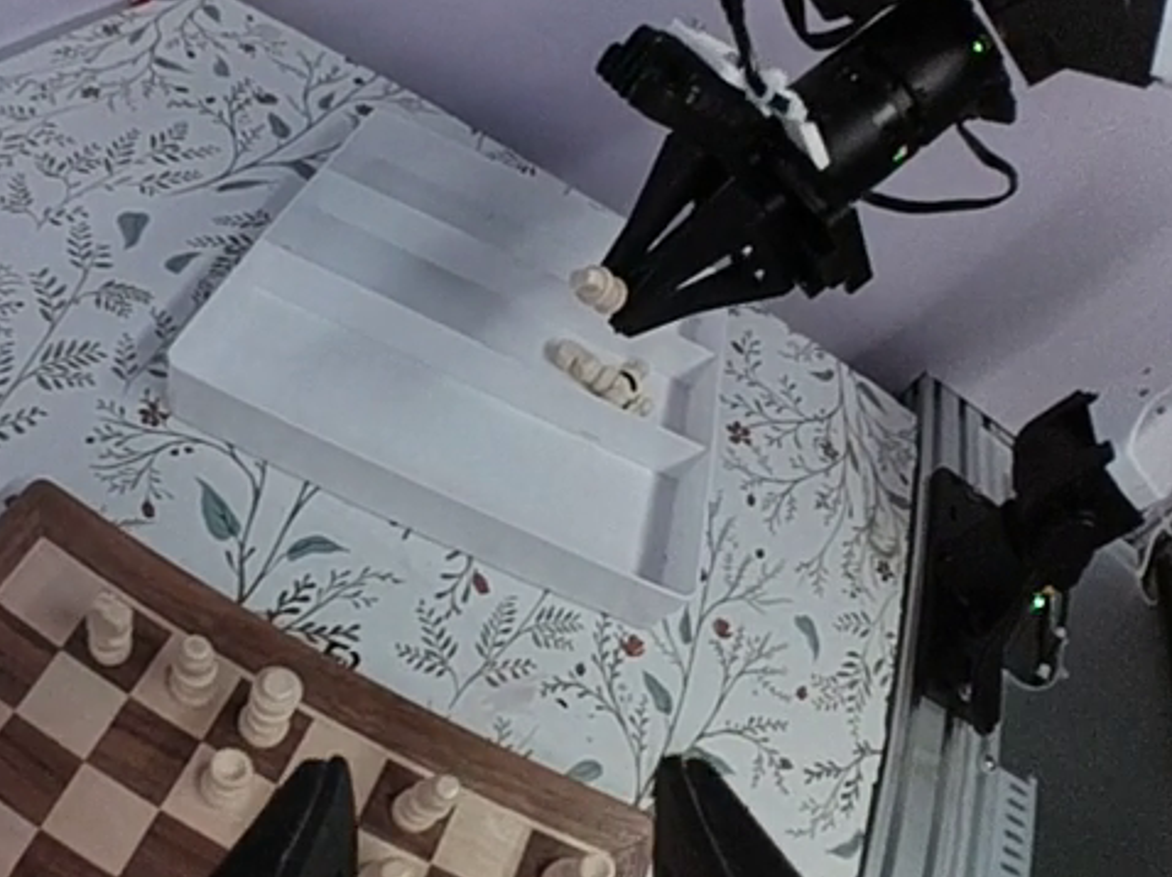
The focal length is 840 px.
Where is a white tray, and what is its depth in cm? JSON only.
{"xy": [371, 349], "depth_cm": 44.0}
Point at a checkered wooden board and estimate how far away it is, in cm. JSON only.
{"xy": [11, 819], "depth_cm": 21.5}
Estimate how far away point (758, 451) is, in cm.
50.4
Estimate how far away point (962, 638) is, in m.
0.45
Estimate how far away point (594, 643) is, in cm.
37.4
